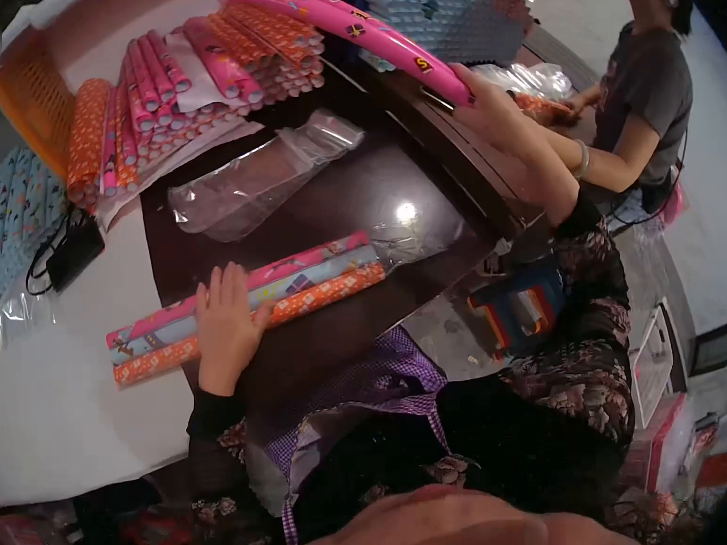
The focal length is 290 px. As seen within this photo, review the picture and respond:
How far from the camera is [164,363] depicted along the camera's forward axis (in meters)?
0.336

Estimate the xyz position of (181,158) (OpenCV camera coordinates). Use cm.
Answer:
(-36.3, -23.3, 46.8)

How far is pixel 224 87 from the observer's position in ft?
1.220

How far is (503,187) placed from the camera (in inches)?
18.93

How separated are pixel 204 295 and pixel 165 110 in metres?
0.335

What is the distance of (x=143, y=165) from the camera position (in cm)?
43.4

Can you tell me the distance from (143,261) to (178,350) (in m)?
0.257

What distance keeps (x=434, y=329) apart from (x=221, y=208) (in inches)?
40.89

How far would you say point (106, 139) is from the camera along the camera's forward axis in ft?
1.321

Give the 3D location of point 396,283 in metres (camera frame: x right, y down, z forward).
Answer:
(0.066, 0.022, 0.590)

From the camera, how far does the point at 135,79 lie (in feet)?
1.161

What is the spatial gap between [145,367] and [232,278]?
0.202m

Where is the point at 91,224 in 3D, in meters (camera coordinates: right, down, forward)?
(-0.535, -0.097, 0.378)

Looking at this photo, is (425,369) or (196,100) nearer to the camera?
(196,100)

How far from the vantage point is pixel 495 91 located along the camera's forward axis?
25.5 cm

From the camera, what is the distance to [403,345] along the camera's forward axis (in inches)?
23.83

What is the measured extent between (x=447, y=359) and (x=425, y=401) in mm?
1004

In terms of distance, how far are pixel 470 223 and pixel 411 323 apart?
78.7 centimetres

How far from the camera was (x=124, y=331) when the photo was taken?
1.085ft
